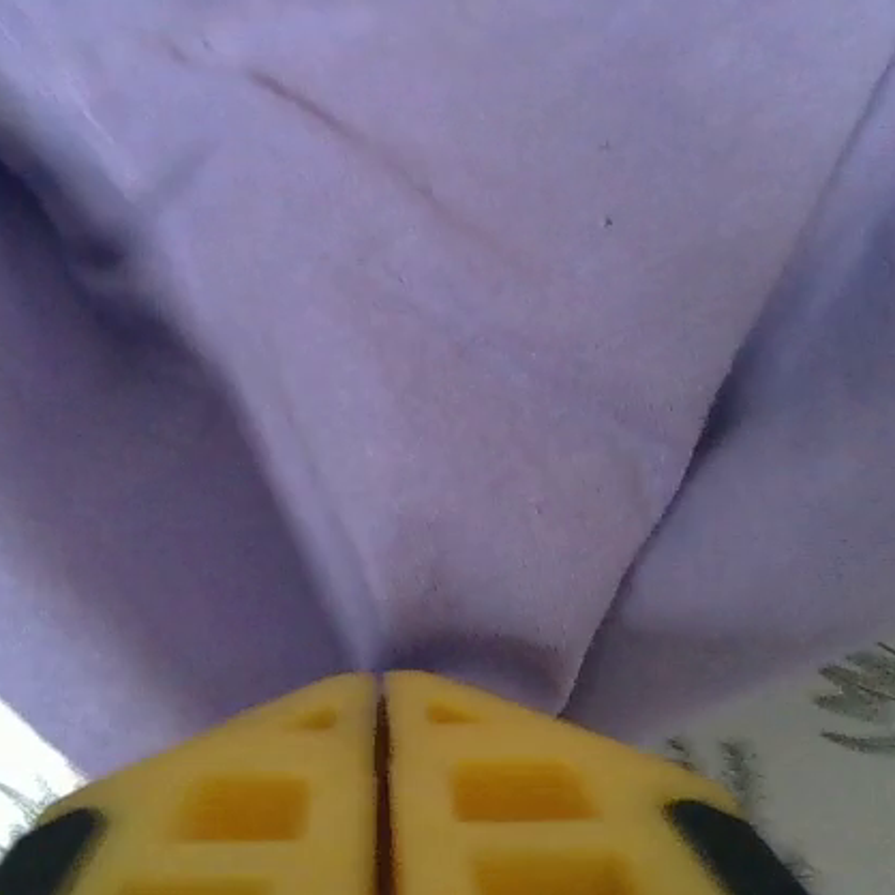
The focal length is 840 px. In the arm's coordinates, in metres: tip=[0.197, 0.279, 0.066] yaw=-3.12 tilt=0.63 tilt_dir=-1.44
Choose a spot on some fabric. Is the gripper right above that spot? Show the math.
Fabric: at (429, 202)
Where the gripper would land: (397, 668)
Offset right in the image: about 0.008 m
Offset up in the image: about 0.073 m
Image right, in the arm's axes = (cos(yaw), sin(yaw)) = (cos(-3.12), sin(-3.12)) = (-1.000, -0.022)
Image up, in the arm's axes = (-sin(yaw), cos(yaw)) = (0.022, -1.000)
Move = offset right * image right + offset up * image up = 0.008 * (-1.000, -0.022) + 0.073 * (0.022, -1.000) = (-0.006, -0.073) m
New position = tip + move = (0.197, 0.279) + (-0.006, -0.073) = (0.191, 0.206) m
Distance to move = sqrt((-0.006)^2 + (-0.073)^2) = 0.073 m
Lined up (within 0.02 m)? 0.073 >= 0.02, so no
